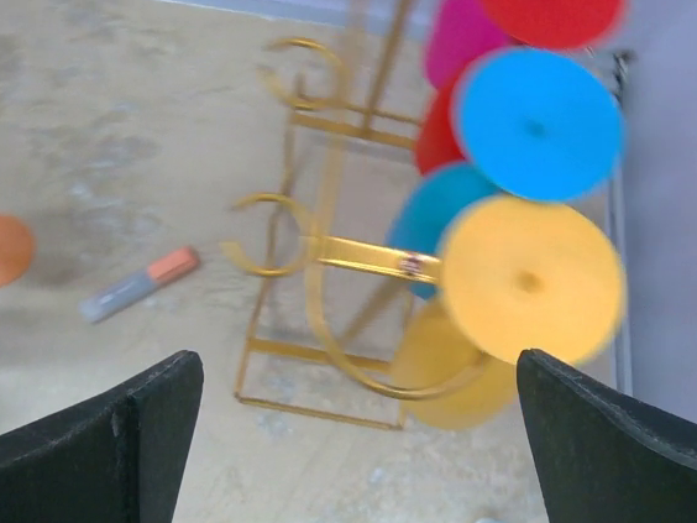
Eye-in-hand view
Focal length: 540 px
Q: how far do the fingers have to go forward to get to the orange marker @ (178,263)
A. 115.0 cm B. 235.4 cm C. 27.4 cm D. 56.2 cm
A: C
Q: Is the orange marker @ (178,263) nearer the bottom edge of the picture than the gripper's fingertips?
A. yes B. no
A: B
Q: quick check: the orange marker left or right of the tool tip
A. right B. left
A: B
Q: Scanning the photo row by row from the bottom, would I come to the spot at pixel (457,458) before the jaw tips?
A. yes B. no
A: A
